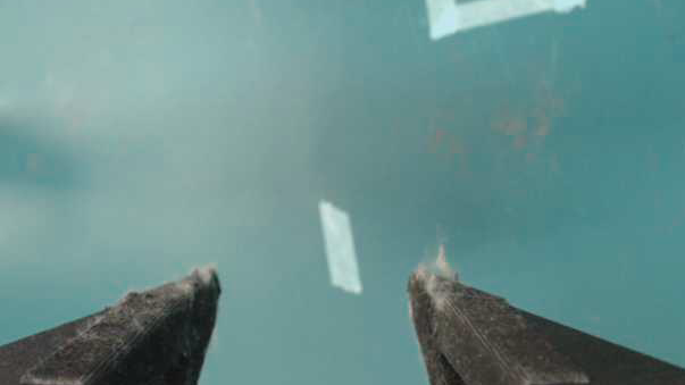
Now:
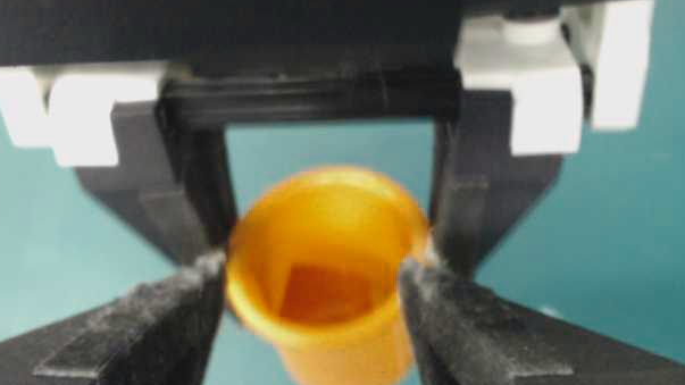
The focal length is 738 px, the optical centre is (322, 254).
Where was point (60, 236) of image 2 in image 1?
out of view
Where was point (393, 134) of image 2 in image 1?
out of view
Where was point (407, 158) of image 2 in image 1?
out of view
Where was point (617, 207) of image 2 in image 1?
out of view
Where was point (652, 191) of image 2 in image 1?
out of view
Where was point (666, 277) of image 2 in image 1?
out of view
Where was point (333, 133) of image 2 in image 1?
out of view
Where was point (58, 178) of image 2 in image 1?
out of view
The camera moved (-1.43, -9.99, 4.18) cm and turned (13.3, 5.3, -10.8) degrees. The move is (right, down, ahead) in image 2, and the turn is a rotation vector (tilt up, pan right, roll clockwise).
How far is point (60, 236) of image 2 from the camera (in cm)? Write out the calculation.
Match in image 1: out of view, so can't triangulate
Estimated depth ≈ 37.8 cm
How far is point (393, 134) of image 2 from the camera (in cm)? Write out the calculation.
Match in image 1: out of view, so can't triangulate
Estimated depth ≈ 38.2 cm
